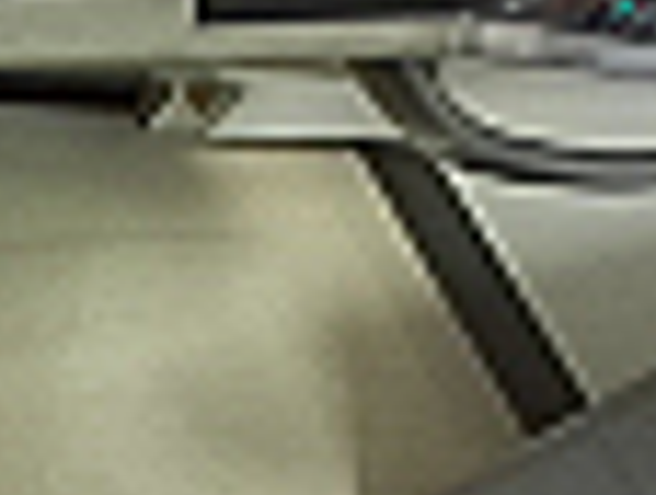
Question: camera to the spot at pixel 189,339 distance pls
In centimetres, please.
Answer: 129.6

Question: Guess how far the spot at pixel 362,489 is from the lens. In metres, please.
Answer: 1.301

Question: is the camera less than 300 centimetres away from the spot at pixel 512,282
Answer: Yes

